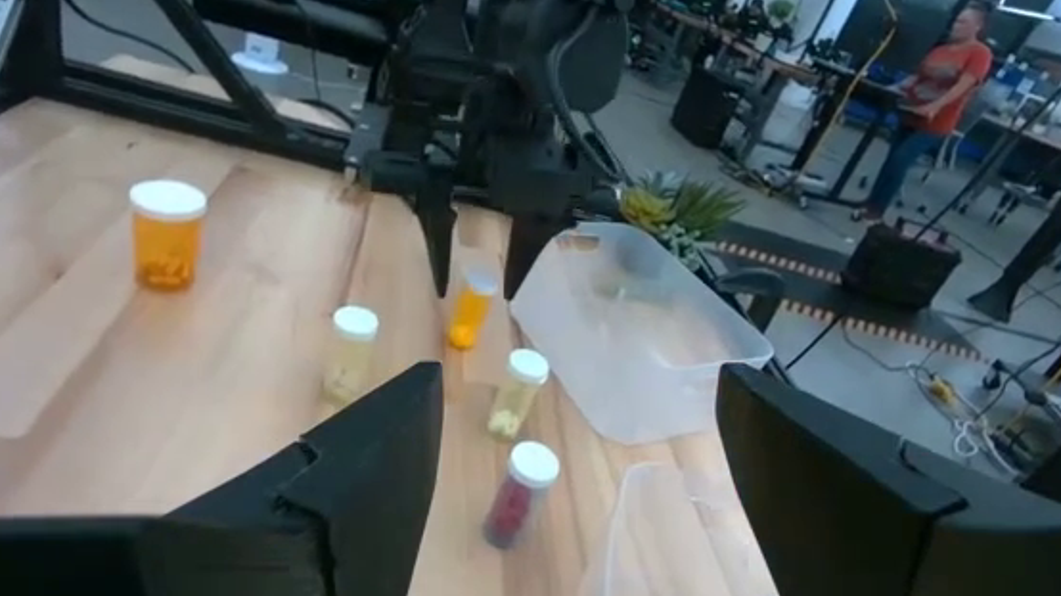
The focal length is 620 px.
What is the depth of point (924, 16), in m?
3.934
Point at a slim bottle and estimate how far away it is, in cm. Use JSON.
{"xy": [527, 363], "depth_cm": 39.2}
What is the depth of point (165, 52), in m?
0.721
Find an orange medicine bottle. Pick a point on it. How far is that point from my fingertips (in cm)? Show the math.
Where the fingertips would meet: at (592, 384), depth ≈ 10.9 cm
Orange medicine bottle: at (165, 200), depth ≈ 40.3 cm
Forward = object depth - fingertip depth = 40.3 - 10.9 = 29.4 cm
Right of the fingertips ≈ -25.1 cm
Down from the fingertips ≈ -7.0 cm
Distance = √(forward² + right² + down²) = √(29.4² + (-25.1)² + (-7.0)²) = 39.3 cm
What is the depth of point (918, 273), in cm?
343.5
